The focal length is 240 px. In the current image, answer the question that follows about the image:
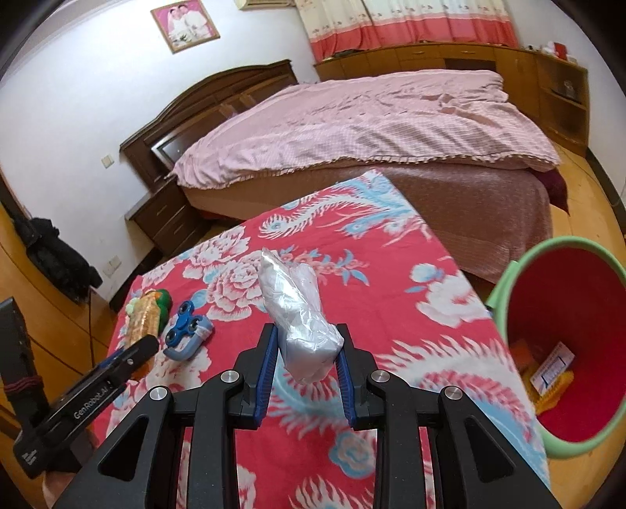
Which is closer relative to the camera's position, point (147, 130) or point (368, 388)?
point (368, 388)

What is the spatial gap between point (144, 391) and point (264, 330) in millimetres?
271

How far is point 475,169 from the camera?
1.402ft

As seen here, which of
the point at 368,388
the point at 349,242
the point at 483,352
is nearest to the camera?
the point at 368,388

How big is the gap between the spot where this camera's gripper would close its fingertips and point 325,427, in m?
0.089

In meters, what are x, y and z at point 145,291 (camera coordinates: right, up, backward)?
(-0.321, -0.046, -0.402)

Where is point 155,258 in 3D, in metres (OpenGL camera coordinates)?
(-1.281, 0.084, -1.745)

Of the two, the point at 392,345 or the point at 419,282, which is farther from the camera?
the point at 419,282

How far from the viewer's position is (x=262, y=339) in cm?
10.1

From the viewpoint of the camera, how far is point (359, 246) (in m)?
0.267

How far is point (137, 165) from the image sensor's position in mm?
1413

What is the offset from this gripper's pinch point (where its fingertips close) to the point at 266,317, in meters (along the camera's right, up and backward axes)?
(-0.045, -0.015, -0.121)

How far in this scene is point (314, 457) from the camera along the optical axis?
0.140 m

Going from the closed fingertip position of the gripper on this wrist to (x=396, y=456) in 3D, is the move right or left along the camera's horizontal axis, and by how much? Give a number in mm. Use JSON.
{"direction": "right", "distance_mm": 21}

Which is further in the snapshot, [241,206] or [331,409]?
[241,206]

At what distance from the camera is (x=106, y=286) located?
4.750 feet

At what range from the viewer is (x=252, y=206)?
1.088 m

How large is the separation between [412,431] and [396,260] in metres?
0.201

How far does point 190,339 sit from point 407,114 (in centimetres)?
82.7

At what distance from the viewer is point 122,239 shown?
148.9 centimetres

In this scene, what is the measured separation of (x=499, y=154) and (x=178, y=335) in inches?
27.31

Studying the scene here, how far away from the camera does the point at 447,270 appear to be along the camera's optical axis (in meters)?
0.202

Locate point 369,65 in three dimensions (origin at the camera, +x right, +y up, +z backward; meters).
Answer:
(0.727, 2.395, -2.045)

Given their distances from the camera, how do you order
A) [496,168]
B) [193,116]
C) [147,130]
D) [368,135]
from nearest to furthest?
[496,168], [368,135], [147,130], [193,116]

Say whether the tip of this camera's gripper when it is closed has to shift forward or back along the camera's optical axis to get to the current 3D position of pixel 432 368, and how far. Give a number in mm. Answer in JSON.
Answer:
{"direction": "forward", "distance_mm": 24}

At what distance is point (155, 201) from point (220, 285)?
1.457 meters

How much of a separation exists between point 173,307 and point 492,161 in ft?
2.280
